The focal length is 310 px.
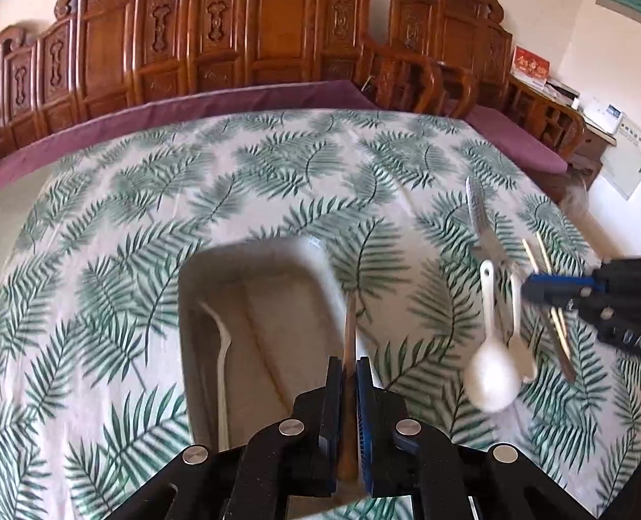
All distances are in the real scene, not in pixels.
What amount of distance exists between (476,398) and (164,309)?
295mm

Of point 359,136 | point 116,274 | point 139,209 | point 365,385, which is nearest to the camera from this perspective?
point 365,385

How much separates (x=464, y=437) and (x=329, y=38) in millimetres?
1321

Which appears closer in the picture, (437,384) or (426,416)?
(426,416)

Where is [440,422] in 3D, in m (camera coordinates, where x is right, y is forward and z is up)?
(0.096, 0.215, -0.131)

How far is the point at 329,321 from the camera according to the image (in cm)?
27.0

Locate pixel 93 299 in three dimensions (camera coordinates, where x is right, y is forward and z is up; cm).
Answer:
(-24.2, 26.4, -3.4)

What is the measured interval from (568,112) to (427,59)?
814 mm

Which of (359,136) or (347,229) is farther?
(359,136)

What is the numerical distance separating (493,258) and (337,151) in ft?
0.952

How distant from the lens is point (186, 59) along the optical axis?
0.926 m

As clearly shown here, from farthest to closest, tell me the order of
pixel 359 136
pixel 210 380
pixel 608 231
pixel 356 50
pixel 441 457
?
pixel 608 231 → pixel 356 50 → pixel 359 136 → pixel 210 380 → pixel 441 457

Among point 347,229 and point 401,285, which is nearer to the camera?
point 401,285

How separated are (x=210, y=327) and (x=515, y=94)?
66.19 inches

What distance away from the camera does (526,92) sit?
1118 mm

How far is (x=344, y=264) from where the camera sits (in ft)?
1.054

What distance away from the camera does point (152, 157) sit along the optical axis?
0.451 meters

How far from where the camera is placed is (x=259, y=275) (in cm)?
28.4

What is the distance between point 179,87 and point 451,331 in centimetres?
123.0

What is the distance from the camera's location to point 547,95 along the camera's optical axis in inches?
44.72

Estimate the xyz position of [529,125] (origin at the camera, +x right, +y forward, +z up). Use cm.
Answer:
(96.7, 113.5, 67.4)

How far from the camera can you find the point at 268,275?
28.8 centimetres

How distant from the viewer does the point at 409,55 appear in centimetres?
75.9
